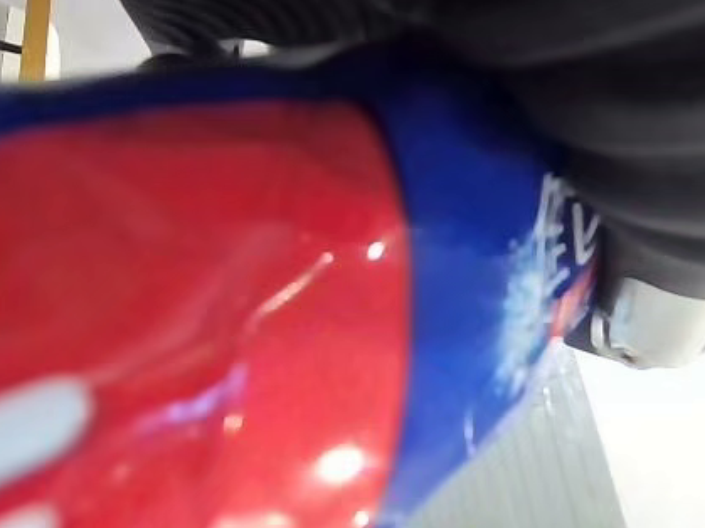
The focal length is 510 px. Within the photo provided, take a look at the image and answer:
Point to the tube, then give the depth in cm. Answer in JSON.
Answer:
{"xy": [169, 328], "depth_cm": 4.7}

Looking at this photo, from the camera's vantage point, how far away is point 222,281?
0.160ft

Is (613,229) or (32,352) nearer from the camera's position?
(32,352)

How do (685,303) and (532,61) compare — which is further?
(685,303)

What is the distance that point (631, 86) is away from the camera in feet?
0.170

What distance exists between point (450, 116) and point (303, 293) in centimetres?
2.7

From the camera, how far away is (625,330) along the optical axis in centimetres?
8.7

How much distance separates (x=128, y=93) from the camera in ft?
0.179

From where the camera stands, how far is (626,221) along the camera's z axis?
0.068m

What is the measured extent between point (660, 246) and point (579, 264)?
1.1 centimetres

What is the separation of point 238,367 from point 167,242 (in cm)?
1.3

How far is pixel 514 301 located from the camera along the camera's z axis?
66mm

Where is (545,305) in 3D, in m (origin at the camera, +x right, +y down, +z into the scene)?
(0.028, 0.006, 0.071)

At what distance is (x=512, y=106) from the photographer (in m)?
0.062

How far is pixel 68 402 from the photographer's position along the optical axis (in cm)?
4.5

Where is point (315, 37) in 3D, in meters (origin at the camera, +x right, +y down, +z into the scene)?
(-0.006, -0.035, 0.077)
